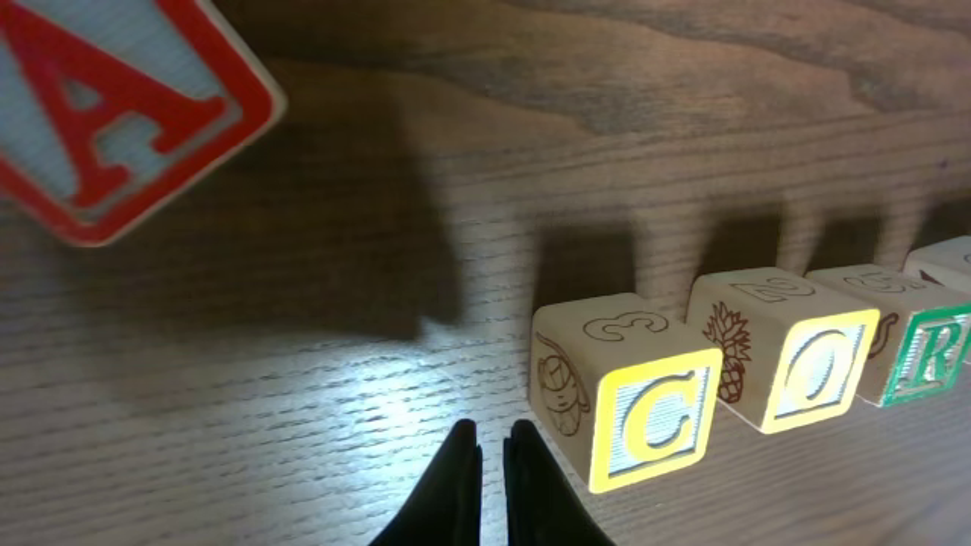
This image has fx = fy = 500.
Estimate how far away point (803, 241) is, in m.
0.141
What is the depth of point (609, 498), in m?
0.149
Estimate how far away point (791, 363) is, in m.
0.109
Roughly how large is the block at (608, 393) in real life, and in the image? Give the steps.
True size ≈ 4.3 cm
Edge pixels: (531, 406), (718, 375)
Apparent size = √((718 - 531)² + (406 - 375)²) = 190 px
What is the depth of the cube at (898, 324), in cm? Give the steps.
True size ≈ 3.6 cm
Edge pixels: (885, 269), (917, 397)
Apparent size = √((917 - 885)² + (397 - 269)²) = 132 px
Depth = focal length × true size / apparent size = 500 × 3.6 / 132 = 13.6 cm
